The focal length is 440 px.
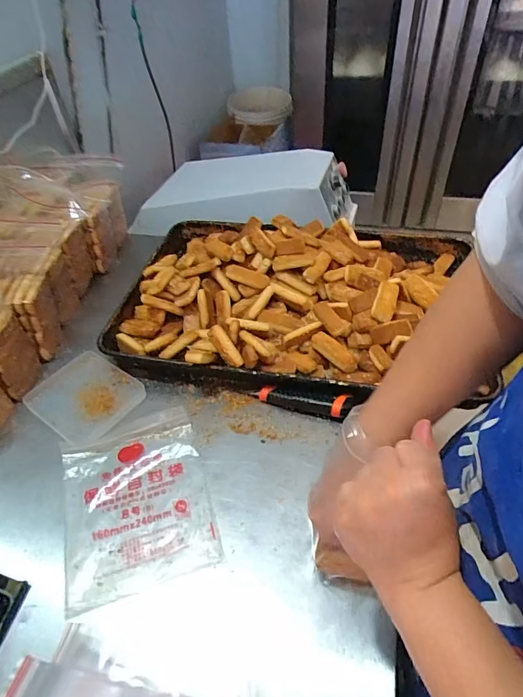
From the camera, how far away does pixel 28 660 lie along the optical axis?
44.1 centimetres

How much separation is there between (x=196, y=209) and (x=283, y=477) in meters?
0.777

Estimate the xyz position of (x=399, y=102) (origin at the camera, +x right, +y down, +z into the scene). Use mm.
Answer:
(514, -915, 1632)

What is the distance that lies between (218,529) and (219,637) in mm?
111

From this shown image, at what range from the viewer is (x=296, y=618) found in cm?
45.7

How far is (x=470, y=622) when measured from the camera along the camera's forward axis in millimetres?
279

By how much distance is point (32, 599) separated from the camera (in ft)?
1.584

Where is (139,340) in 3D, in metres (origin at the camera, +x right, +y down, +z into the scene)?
(-0.202, -0.013, 0.725)

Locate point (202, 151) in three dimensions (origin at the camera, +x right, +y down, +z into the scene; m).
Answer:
(-0.230, -0.765, 1.704)

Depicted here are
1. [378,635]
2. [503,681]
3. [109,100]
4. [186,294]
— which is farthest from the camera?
[109,100]

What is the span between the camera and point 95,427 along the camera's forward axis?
63.2 centimetres

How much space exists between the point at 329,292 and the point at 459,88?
1.506 m

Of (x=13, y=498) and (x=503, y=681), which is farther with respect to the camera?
(x=13, y=498)

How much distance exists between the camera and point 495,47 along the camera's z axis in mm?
2263

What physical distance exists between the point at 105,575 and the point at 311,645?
0.235 meters

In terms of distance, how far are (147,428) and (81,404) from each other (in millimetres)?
127

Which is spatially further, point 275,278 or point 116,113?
point 116,113

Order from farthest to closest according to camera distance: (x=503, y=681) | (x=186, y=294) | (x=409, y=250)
(x=409, y=250), (x=186, y=294), (x=503, y=681)

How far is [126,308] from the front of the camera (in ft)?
2.535

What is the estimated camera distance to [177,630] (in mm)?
445

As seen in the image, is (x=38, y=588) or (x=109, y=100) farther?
(x=109, y=100)

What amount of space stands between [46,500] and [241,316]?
0.395m

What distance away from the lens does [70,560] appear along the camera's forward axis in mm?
507
